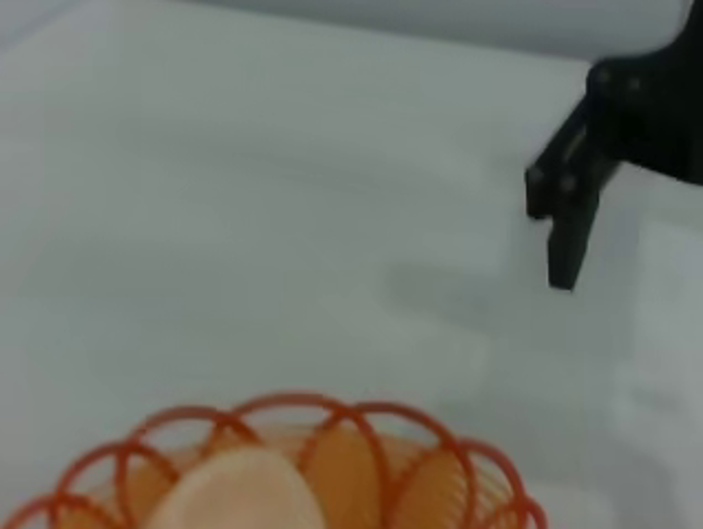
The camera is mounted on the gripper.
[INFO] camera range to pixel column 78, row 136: 70.7 cm
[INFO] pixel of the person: no person visible
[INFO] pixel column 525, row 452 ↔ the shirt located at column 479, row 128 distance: not found
